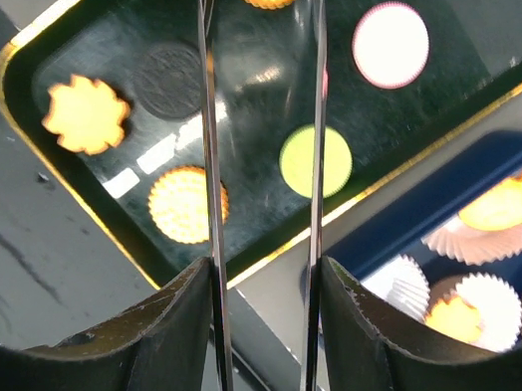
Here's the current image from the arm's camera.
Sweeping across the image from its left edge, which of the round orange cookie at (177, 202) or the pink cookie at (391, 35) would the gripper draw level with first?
the round orange cookie
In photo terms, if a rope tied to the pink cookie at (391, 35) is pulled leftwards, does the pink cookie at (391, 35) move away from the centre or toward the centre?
toward the centre
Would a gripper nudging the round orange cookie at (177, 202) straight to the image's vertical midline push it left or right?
right
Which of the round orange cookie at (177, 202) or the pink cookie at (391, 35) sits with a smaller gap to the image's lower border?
the round orange cookie
